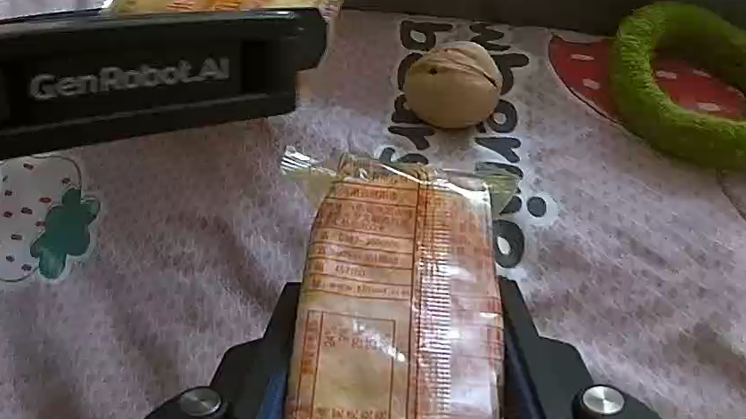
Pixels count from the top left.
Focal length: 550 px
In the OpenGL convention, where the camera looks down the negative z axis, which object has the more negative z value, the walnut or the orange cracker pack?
The walnut
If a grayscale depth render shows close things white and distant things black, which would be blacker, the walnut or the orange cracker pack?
The walnut
